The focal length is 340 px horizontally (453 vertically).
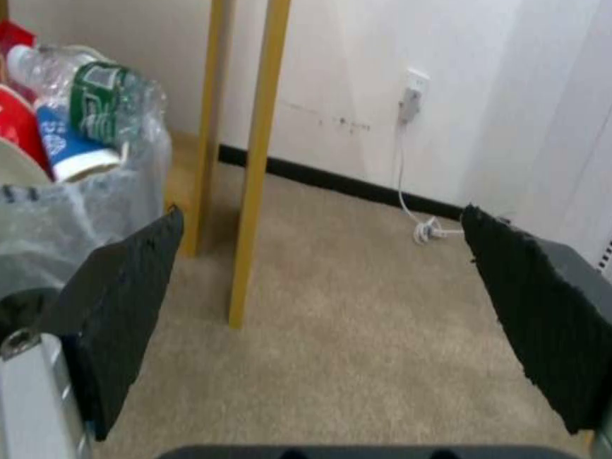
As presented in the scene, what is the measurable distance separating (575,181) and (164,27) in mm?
1139

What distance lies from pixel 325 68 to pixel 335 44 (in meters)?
0.062

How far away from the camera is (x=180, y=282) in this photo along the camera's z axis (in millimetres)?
614

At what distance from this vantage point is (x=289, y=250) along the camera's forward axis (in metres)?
0.798

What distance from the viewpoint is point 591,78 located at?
0.800 meters

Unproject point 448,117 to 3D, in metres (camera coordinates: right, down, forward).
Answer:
(0.492, -0.291, 1.176)

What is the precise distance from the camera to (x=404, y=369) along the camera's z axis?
2.008ft

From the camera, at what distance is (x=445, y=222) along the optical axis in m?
1.263

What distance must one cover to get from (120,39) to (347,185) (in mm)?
790

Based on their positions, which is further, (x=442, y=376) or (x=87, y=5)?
(x=87, y=5)

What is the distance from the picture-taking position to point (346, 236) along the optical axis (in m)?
0.935

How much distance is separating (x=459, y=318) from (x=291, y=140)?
0.640 m

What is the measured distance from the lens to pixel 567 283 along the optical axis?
0.083 meters

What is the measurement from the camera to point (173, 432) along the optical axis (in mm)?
421

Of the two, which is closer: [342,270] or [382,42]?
[342,270]

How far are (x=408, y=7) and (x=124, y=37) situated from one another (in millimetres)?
867

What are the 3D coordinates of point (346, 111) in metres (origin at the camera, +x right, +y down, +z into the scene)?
(0.132, -0.293, 1.115)

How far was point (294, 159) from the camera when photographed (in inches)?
45.01

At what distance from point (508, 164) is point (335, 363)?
1048 mm

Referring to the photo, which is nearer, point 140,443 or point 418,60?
point 140,443

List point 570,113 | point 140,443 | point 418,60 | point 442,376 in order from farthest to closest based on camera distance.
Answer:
point 418,60
point 570,113
point 442,376
point 140,443

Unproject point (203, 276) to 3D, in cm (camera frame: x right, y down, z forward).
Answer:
(-19.2, 6.5, 63.8)

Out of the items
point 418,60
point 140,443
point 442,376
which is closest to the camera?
point 140,443
